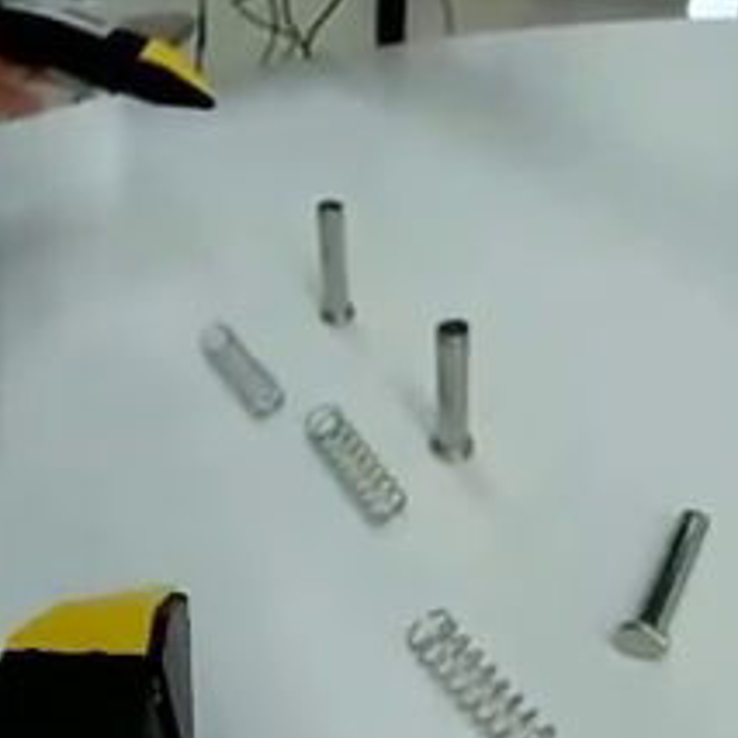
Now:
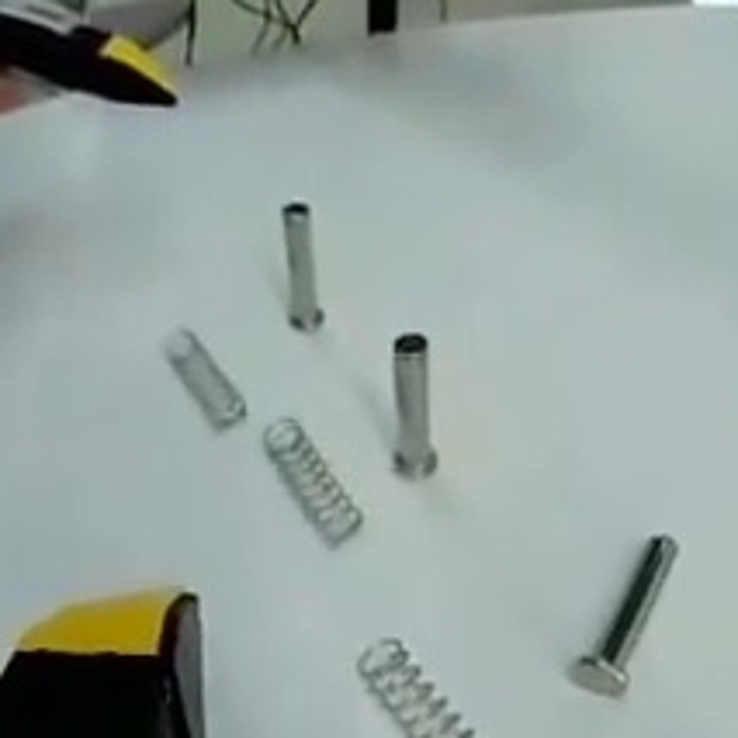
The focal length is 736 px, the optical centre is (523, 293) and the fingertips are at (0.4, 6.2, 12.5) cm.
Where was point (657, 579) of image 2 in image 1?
[691, 551]
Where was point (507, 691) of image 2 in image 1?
[553, 657]
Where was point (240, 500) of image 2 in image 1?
[280, 485]
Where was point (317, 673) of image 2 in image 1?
[364, 646]
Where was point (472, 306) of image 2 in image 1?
[496, 304]
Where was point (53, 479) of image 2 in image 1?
[91, 469]
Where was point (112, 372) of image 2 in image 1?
[145, 366]
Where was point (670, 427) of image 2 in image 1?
[692, 413]
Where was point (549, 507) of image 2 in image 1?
[582, 487]
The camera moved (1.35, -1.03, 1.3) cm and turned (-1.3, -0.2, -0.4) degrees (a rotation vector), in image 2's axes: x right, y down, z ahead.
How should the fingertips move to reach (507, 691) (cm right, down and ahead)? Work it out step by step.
In image 1: (553, 657)
Lens distortion: too large to triangulate
Depth by eye ≈ 19.5 cm
Right of the camera ≈ -0.5 cm
Down from the camera ≈ 11.8 cm
Offset = (right, down, depth) - fingertips = (-0.5, 11.8, 19.5) - (0.4, 6.2, 12.5) = (-0.9, 5.6, 7.0) cm
Between the fingers? no
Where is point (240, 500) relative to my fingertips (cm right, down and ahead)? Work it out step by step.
In image 1: (280, 485)
Lens distortion: too large to triangulate
Depth by eye ≈ 24.3 cm
Right of the camera ≈ -10.1 cm
Down from the camera ≈ 7.4 cm
Offset = (right, down, depth) - fingertips = (-10.1, 7.4, 24.3) - (0.4, 6.2, 12.5) = (-10.5, 1.2, 11.8) cm
Between the fingers? no
